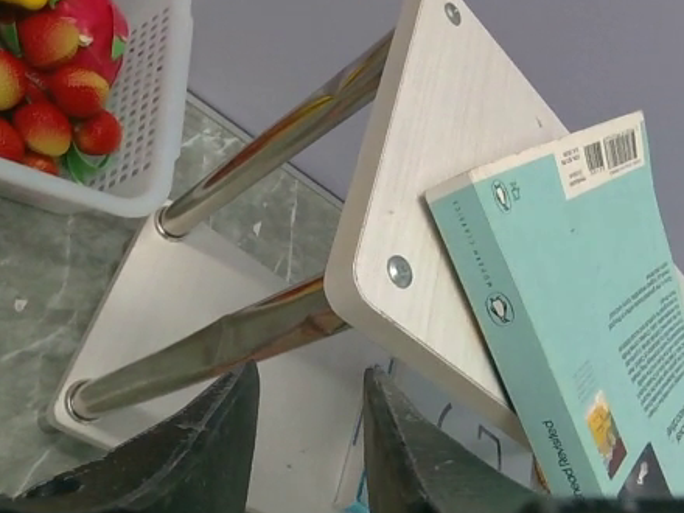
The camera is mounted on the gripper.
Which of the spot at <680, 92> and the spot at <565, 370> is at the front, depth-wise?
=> the spot at <565, 370>
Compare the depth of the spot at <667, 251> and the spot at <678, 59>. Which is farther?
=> the spot at <678, 59>
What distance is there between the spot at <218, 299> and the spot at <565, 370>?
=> ~33.5cm
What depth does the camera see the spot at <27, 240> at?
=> ~47.5cm
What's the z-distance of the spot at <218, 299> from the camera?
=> ~50.5cm
